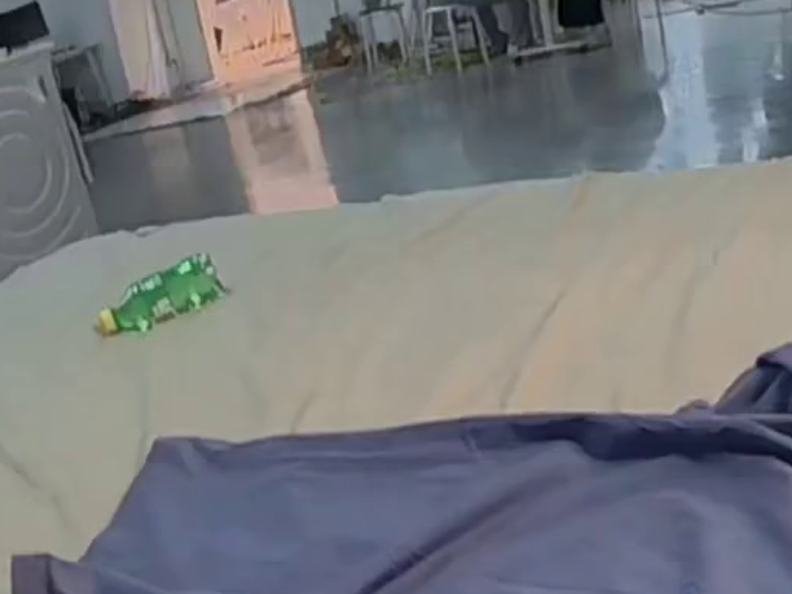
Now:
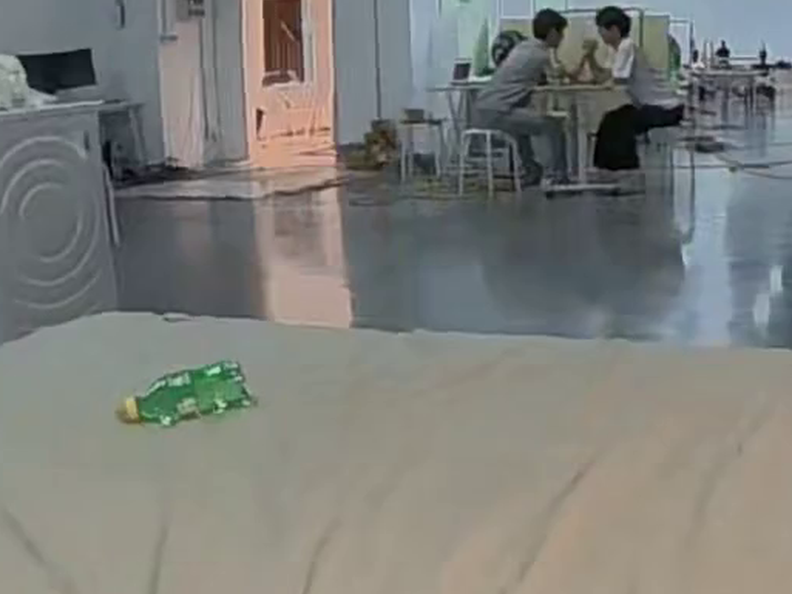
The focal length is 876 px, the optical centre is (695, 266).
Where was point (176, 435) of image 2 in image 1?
[154, 337]
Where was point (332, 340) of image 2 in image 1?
[302, 220]
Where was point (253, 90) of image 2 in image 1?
[208, 10]
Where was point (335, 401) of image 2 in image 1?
[309, 277]
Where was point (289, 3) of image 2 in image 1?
out of view
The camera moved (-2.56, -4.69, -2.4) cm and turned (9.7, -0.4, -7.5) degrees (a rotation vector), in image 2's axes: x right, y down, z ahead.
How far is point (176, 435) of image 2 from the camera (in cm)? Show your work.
In image 1: (154, 337)
Lens distortion: too large to triangulate
Estimated depth ≈ 89.3 cm
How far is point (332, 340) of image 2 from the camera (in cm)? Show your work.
In image 1: (302, 220)
Lens distortion: too large to triangulate
Estimated depth ≈ 127.0 cm
